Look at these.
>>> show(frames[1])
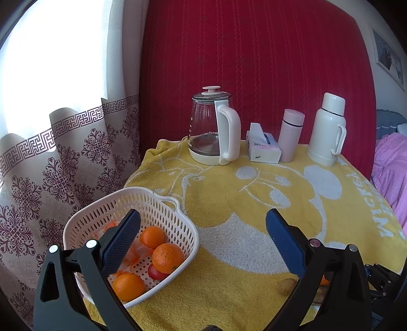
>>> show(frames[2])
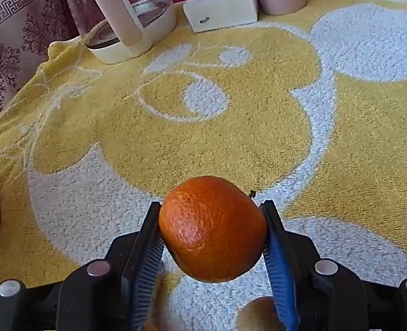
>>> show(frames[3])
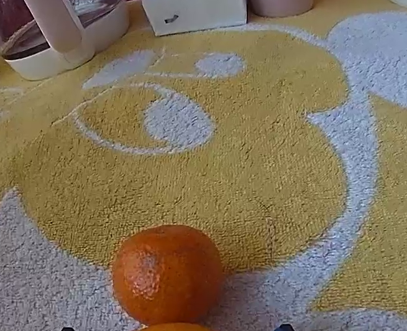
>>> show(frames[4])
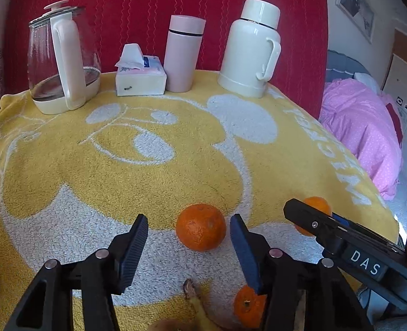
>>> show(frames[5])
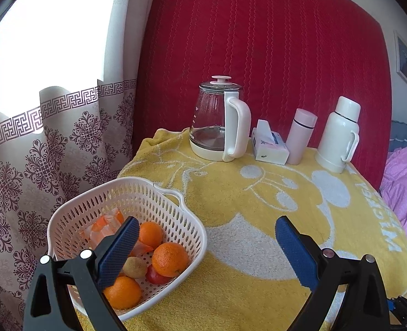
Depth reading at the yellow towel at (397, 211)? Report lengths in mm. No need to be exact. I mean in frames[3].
152 millimetres.
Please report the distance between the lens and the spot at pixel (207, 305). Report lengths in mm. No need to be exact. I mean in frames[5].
150 millimetres.
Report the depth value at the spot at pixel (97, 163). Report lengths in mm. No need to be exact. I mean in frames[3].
226 millimetres.
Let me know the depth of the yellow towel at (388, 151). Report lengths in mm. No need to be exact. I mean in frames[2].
174 millimetres.
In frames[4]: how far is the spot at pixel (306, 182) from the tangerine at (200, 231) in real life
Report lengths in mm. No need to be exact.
184 millimetres.
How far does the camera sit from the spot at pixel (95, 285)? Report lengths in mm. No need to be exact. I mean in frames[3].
158 millimetres.
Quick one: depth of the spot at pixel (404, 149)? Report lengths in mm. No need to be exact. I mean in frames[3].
178 millimetres.
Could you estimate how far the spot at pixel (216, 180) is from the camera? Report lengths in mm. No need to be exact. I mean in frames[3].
190 millimetres.
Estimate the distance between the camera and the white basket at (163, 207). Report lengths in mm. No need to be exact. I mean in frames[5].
220 millimetres.
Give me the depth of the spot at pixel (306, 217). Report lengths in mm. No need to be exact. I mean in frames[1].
258 millimetres.
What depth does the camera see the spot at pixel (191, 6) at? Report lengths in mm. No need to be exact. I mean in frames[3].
335 millimetres.
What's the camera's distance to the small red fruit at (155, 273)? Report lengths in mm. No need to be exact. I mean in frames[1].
162 millimetres.
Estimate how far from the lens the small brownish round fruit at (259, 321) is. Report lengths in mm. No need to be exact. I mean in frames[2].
119 millimetres.
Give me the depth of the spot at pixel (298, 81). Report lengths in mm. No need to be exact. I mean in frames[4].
859 millimetres.
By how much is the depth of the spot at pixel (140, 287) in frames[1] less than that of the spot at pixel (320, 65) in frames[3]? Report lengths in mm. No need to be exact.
106 millimetres.
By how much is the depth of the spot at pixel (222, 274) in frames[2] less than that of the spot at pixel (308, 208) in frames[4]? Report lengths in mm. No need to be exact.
28 millimetres.
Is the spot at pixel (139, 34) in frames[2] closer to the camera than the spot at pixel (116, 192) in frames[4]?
No.
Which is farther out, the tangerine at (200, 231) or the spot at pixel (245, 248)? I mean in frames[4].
The tangerine at (200, 231).
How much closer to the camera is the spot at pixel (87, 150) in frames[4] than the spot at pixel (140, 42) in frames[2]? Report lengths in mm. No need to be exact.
199 millimetres.
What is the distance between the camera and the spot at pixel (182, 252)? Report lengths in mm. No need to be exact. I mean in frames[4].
140 millimetres.
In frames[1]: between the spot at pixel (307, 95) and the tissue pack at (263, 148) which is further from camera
The spot at pixel (307, 95).
